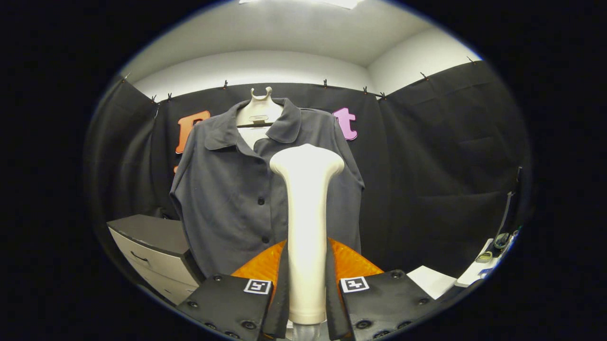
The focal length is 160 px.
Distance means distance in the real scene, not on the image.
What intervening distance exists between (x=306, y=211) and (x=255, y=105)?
380 mm

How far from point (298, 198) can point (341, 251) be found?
0.07m

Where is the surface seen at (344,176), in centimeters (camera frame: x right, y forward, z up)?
(8.0, 33.4, 0.0)

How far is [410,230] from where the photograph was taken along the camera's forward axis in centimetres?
91.2

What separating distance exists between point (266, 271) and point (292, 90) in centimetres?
127.5

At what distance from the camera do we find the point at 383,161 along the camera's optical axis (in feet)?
3.70

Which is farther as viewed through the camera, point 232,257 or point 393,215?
point 393,215

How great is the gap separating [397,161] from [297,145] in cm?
103.8

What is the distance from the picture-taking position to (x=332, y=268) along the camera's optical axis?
0.09m

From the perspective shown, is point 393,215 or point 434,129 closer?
point 434,129

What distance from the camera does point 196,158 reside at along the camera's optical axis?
0.964 feet

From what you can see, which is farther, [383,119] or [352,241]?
[383,119]

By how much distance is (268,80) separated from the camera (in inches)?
44.12

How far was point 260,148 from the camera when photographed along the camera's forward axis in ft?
1.06

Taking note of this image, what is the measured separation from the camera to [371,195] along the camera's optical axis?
3.538 feet

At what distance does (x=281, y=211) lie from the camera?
312 mm

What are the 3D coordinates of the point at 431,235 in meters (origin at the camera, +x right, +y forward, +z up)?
(0.866, 0.745, -0.473)

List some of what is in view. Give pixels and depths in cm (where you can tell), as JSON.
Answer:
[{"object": "dark grey short-sleeved button shirt", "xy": [227, 189], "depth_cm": 29.9}, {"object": "pale hanger", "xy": [259, 113]}, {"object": "cream garment steamer", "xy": [307, 222], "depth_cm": 12.6}]
